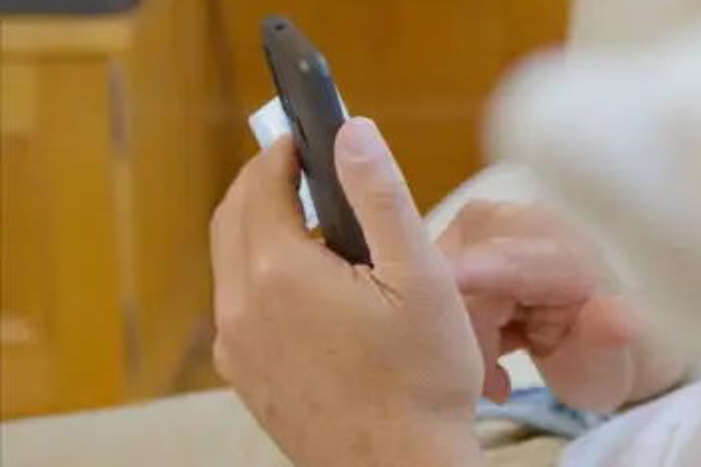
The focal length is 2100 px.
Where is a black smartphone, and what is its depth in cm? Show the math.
Pixel: (314, 130)
Edges: (280, 16), (352, 262)
Size in pixels = sqrt((352 - 280)^2 + (262 - 16)^2) = 256 px
Real size: about 10.5 cm
Distance = focal length * real size / size in pixels = 2100 * 10.5 / 256 = 86.1 cm
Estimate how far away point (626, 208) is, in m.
0.50
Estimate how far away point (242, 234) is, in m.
0.90
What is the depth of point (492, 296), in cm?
102.8
